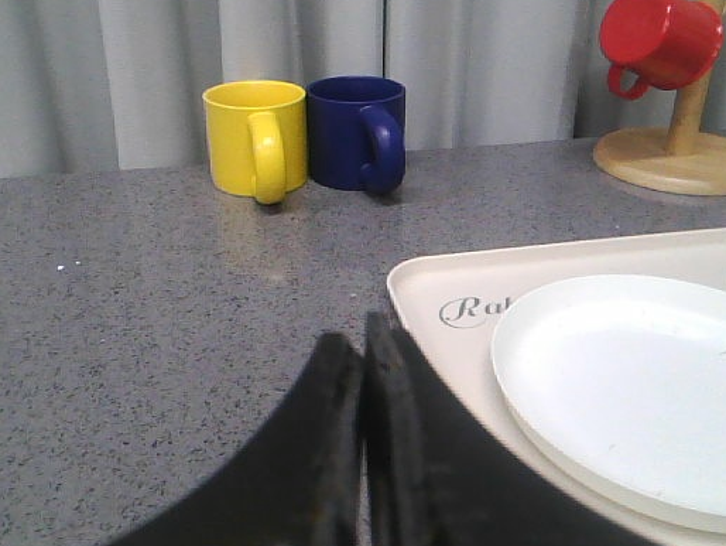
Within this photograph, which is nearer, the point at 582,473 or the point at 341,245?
the point at 582,473

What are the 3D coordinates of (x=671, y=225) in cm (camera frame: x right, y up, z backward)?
(24.2, 3.8, -54.6)

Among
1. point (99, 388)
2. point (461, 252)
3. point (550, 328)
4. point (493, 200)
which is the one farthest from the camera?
point (493, 200)

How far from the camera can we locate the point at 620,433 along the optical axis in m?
0.347

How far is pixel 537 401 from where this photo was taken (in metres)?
0.366

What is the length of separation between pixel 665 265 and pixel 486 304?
142 millimetres

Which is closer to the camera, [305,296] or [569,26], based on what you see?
[305,296]

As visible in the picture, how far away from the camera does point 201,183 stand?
0.628 metres

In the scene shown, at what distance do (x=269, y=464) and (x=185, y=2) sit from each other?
2.042 ft

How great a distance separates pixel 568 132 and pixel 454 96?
0.131 meters

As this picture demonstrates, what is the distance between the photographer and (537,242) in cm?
52.5

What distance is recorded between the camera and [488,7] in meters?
0.645

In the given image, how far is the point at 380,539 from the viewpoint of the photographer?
10.0 cm

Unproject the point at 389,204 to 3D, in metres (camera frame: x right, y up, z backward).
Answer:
(0.022, 0.058, -0.587)

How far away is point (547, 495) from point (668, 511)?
25.8cm

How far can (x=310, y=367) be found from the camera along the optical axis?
0.107 meters

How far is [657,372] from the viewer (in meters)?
0.386

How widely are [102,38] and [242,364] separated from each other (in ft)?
1.200

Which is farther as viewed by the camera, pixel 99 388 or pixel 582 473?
pixel 99 388

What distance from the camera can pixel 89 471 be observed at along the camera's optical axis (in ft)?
1.081

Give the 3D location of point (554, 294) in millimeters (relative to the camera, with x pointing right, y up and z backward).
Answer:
(117, -13, -427)

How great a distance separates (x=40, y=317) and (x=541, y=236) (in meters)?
0.356

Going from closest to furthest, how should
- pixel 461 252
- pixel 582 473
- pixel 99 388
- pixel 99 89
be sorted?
1. pixel 582 473
2. pixel 99 388
3. pixel 461 252
4. pixel 99 89
